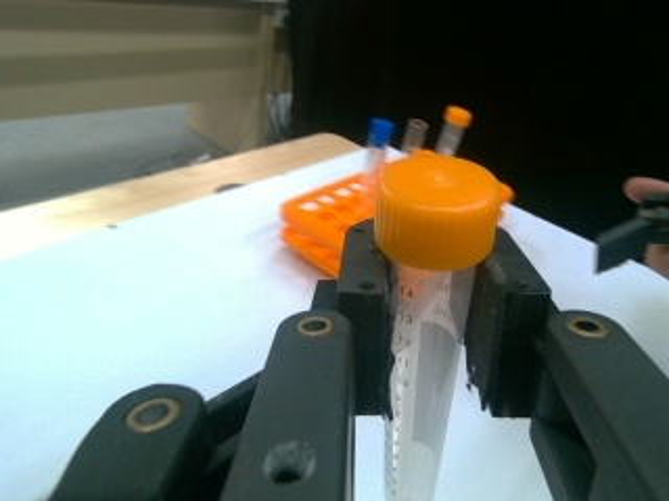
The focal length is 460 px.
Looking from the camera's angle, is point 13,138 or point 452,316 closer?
point 452,316

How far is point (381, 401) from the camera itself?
0.085 meters

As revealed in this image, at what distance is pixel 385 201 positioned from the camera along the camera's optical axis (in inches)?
3.35

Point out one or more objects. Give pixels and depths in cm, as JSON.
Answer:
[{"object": "tube", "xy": [425, 353], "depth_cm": 9.1}]

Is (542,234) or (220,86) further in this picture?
(220,86)

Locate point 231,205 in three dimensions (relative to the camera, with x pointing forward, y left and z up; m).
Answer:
(0.471, 0.103, 0.046)

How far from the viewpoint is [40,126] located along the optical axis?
205.1 centimetres

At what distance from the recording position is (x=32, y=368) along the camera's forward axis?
0.945 feet

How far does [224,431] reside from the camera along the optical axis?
0.070 m

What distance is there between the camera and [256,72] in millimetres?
1830

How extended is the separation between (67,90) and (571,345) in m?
1.672

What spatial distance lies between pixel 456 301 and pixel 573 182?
1.095 metres

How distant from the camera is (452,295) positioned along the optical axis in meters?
0.088

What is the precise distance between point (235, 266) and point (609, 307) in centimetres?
34.5

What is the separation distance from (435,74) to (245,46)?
840 millimetres

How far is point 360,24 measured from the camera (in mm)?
1368

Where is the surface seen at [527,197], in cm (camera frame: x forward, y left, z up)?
(112.2, -49.6, 13.7)

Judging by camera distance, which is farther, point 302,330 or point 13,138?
point 13,138
